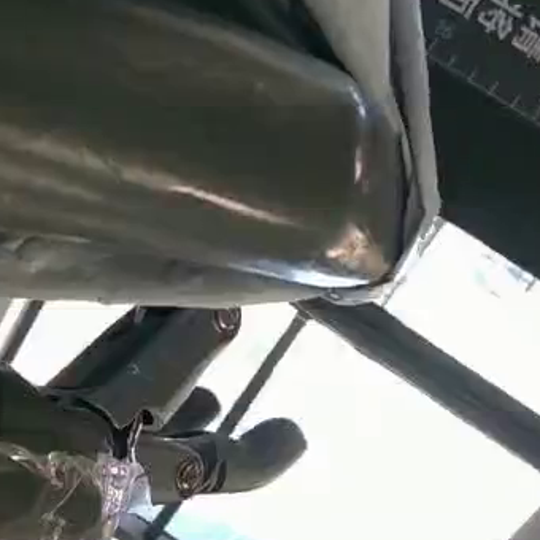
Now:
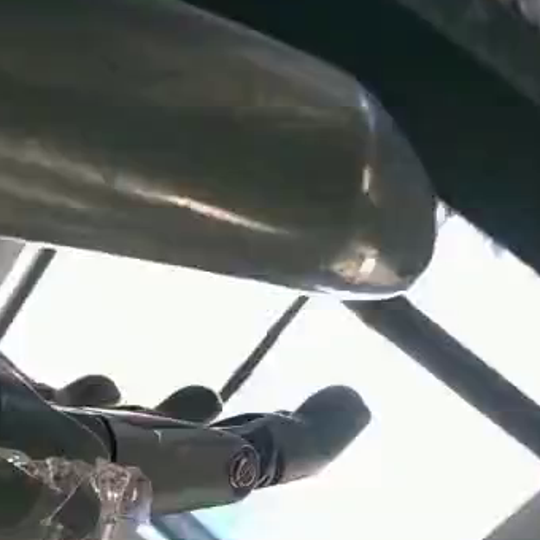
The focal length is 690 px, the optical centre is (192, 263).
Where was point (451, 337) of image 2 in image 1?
[444, 356]
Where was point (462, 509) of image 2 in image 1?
[473, 527]
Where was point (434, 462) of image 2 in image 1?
[440, 483]
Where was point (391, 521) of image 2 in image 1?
out of view
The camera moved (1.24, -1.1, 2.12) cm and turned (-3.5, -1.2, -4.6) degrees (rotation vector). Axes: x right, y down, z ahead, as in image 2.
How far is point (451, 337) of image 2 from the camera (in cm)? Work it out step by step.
Match in image 1: (444, 356)
Lens distortion: small
With the camera's turn undone = (444, 356) rotated by (3.5, 1.2, 4.6) degrees = (452, 334)
Disparity in y = 334 - 337 = -3 px, too small to triangulate
Depth by eye ≈ 261.9 cm
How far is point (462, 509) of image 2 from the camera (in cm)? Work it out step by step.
Match in image 1: (473, 527)
Lens distortion: small
With the camera's turn undone = (473, 527) rotated by (3.5, 1.2, 4.6) degrees = (463, 503)
Disparity in y = 503 - 509 = -6 px, too small to triangulate
Depth by eye ≈ 255.2 cm
